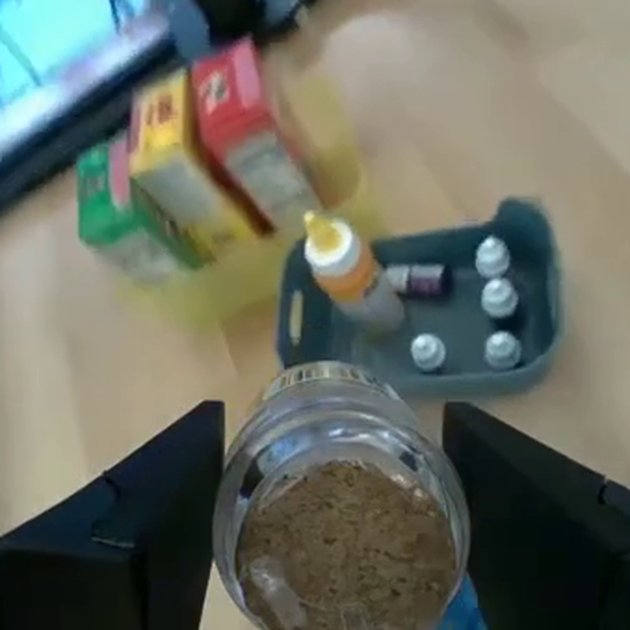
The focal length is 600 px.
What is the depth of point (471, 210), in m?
0.404
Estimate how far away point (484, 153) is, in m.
0.417
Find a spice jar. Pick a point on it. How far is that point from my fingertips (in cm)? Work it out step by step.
Where the fingertips would meet: at (330, 429), depth: about 11.0 cm
Spice jar: at (341, 506), depth: about 8.1 cm
Ahead = object depth - fingertip depth = 8.1 - 11.0 = -2.9 cm
Right of the fingertips: about -0.1 cm
Down from the fingertips: about 0.5 cm
Straight-line distance = sqrt(ahead^2 + right^2 + down^2) = sqrt((-2.9)^2 + (-0.1)^2 + 0.5^2) = 2.9 cm
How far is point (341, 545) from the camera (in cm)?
8.1
